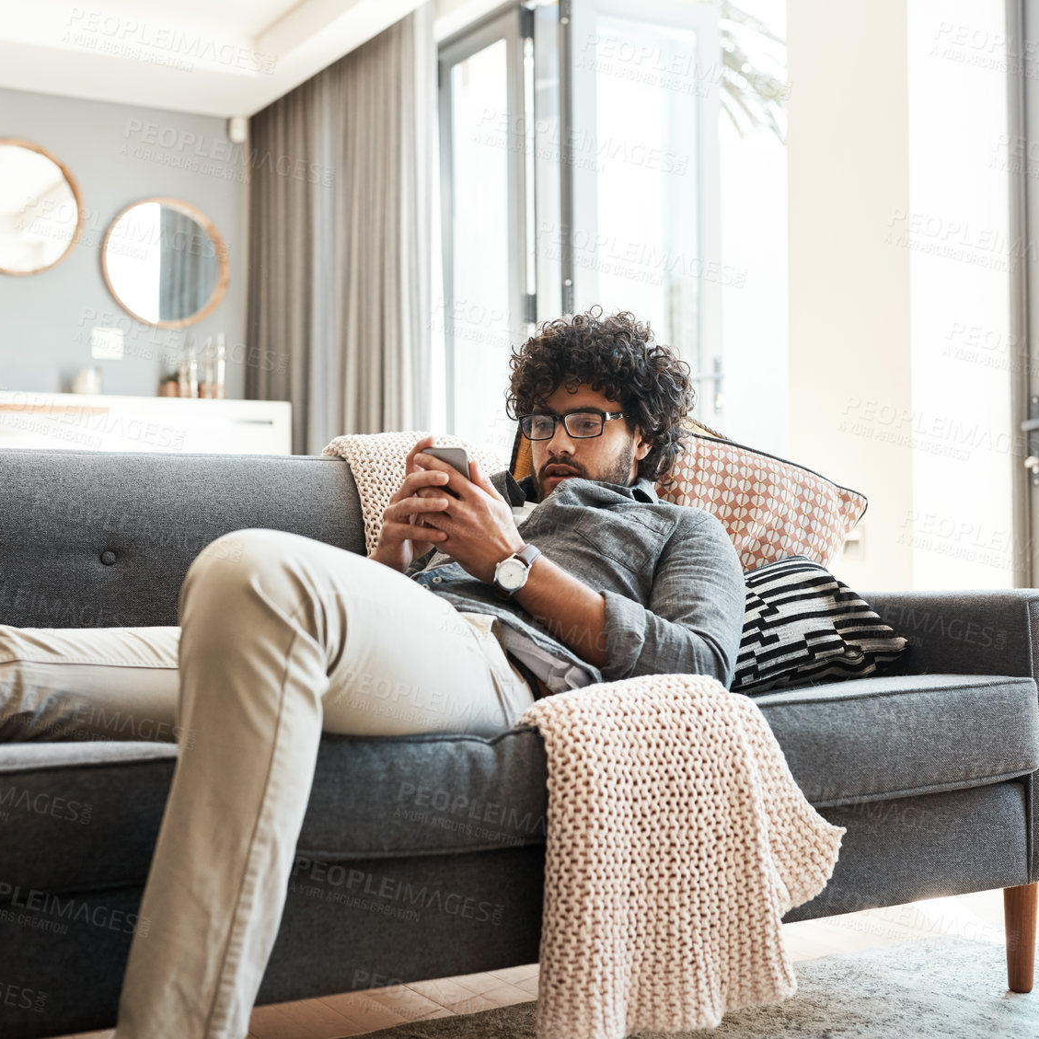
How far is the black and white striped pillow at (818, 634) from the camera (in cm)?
180.7
